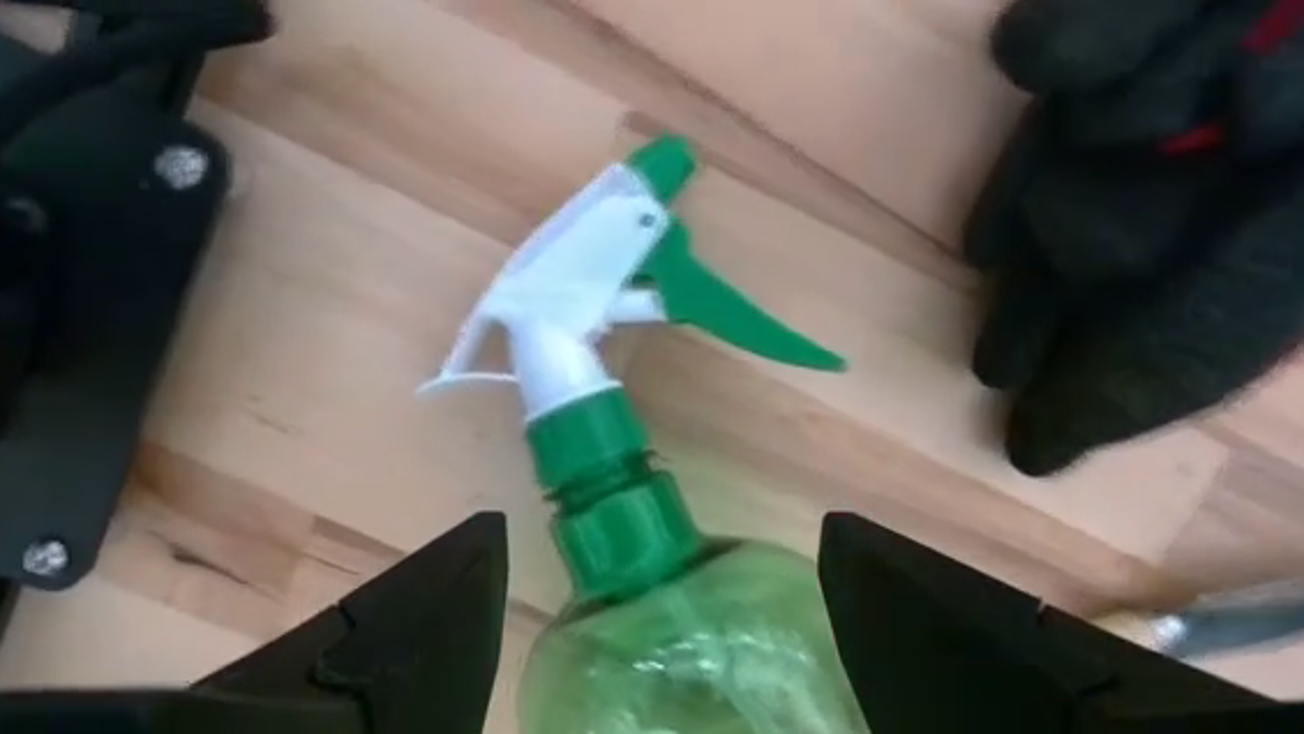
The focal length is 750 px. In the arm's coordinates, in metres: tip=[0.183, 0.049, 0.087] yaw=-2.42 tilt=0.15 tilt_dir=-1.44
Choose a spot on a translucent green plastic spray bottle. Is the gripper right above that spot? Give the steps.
Translucent green plastic spray bottle: at (691, 716)
Where the gripper would land: (618, 435)
Offset right in the image ≈ 0.012 m
Offset up in the image ≈ -0.053 m
Image right, in the arm's axes = (cos(yaw), sin(yaw)) = (cos(-2.42), sin(-2.42)) = (-0.751, -0.661)
Image up, in the arm's axes = (-sin(yaw), cos(yaw)) = (0.661, -0.751)
Move = offset right · image right + offset up · image up = 0.012 · (-0.751, -0.661) + (-0.053) · (0.661, -0.751) = (-0.044, 0.032) m
Target = tip + move = (0.183, 0.049) + (-0.044, 0.032) = (0.139, 0.081) m
Distance to move = √((-0.044)² + 0.032²) = 0.054 m
Lined up (within 0.02 m)? 0.054 ≥ 0.02, so no
